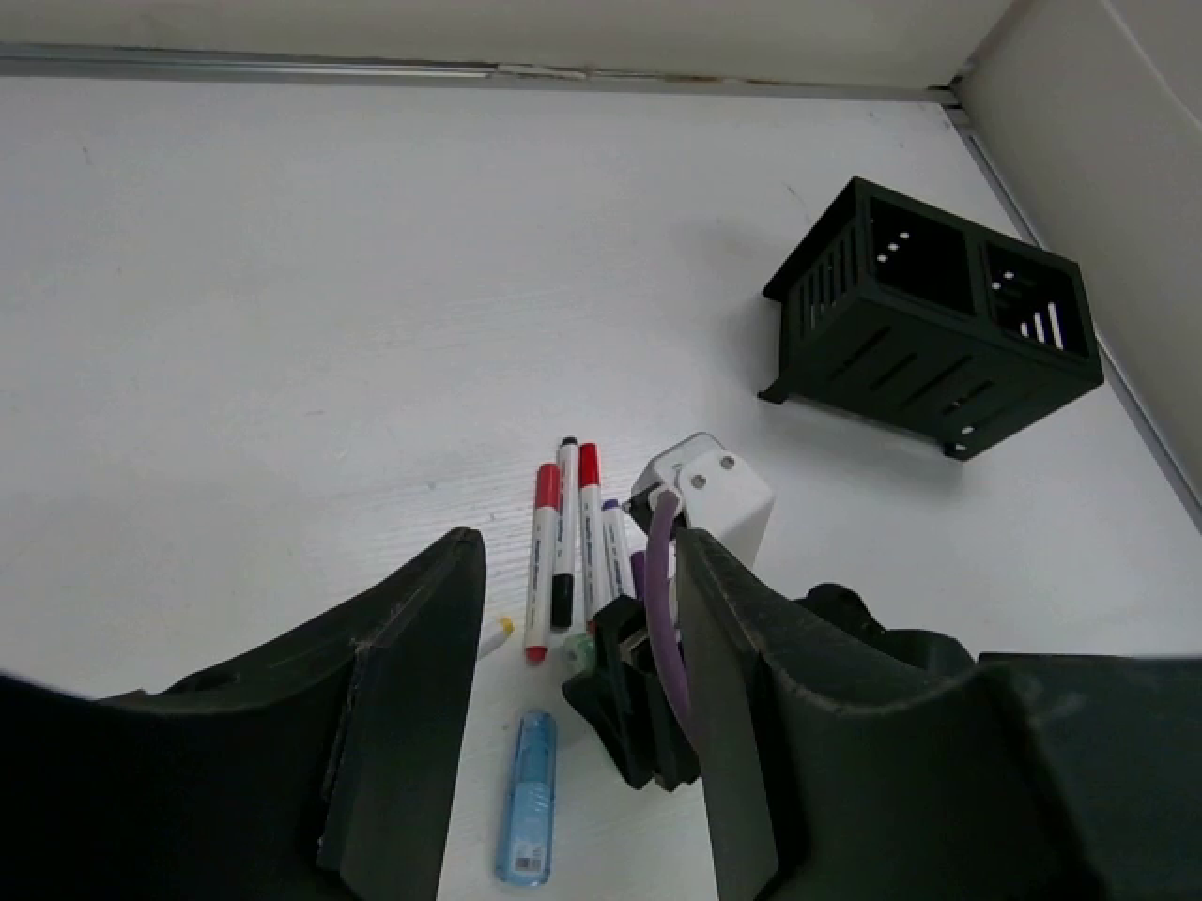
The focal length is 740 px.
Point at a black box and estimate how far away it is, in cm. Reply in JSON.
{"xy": [934, 320], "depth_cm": 44.9}
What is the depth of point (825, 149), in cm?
70.2
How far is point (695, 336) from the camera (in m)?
0.554
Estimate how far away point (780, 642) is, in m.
0.085
